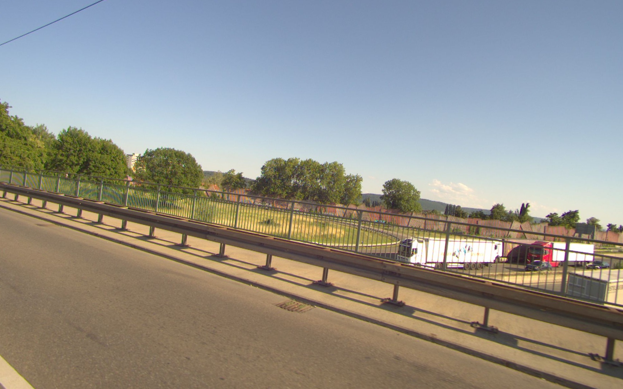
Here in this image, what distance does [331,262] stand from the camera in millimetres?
5687

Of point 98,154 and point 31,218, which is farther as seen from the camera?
point 98,154

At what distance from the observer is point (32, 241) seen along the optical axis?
723cm

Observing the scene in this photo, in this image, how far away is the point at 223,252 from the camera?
24.6 ft

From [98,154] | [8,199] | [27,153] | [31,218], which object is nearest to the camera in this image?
[31,218]

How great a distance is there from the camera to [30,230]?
835cm

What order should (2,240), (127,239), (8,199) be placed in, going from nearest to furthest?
(2,240)
(127,239)
(8,199)

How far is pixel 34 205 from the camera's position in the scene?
42.7ft

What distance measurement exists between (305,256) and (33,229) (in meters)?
7.63

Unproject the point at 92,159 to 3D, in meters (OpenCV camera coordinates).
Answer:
(-47.77, -7.22, 71.89)

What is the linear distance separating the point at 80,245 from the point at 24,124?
5285 centimetres

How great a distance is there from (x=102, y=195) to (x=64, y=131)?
71.1 m

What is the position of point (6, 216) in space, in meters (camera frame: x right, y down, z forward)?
(-9.57, 0.65, 10.30)

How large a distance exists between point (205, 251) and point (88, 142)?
263 ft

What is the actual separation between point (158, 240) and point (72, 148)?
85.1 meters

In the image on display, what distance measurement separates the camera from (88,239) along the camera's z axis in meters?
8.31

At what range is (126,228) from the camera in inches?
393

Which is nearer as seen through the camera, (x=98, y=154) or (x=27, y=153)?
(x=27, y=153)

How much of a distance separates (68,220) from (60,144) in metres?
79.0

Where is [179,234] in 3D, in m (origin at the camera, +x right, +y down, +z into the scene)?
(-3.09, 0.90, 7.68)

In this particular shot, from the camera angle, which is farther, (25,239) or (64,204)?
(64,204)

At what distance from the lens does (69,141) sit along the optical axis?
2731 inches

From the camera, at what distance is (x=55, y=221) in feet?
32.7
